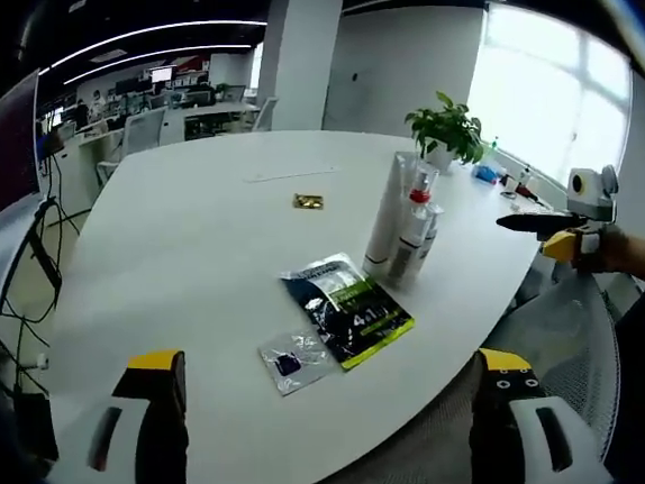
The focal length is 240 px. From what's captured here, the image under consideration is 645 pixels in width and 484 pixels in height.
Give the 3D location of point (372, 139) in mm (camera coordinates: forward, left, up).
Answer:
(1238, -278, 579)

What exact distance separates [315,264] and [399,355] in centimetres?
17.7

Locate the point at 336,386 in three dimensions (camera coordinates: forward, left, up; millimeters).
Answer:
(211, -13, -148)

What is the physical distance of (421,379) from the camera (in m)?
0.221

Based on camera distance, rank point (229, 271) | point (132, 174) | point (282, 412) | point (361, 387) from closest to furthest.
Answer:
1. point (282, 412)
2. point (361, 387)
3. point (229, 271)
4. point (132, 174)

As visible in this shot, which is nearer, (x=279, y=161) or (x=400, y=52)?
(x=279, y=161)

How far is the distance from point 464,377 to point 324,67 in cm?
335.5

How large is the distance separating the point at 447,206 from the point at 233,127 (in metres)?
3.221

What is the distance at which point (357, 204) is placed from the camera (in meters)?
0.534

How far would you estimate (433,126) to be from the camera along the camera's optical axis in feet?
2.944

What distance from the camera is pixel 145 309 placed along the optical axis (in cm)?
24.2

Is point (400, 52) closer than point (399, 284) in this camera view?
No

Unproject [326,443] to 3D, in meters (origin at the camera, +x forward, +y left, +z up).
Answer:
(0.161, -0.002, -0.184)

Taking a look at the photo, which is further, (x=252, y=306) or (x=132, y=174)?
(x=132, y=174)

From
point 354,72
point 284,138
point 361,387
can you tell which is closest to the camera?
point 361,387

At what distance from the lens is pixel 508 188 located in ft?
3.074

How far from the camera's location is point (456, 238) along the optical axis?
0.479 metres

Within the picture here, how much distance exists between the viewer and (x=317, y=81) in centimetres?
260.2

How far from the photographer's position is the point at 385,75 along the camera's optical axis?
2535 mm

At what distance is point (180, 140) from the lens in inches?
73.07

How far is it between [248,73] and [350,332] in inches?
253.39

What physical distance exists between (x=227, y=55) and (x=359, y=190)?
19.778ft

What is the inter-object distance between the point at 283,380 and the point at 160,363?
6.31 inches
